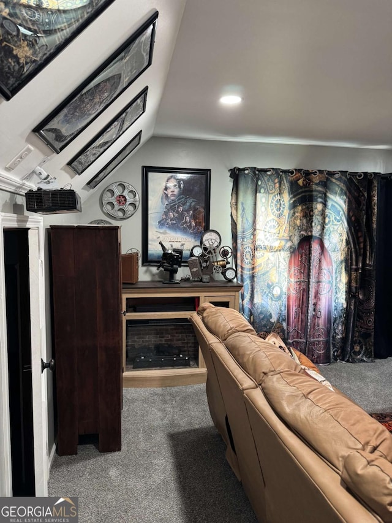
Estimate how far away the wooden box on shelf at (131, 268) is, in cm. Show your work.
Edges: (130, 252), (130, 284)
Physical span ≈ 32.2 cm
Span in pixels = 284 - 252 = 32 px
Focal length ≈ 340 px
Distance from the camera = focal length × physical span / span in pixels = 340 × 32.2 / 32 = 342.1 cm
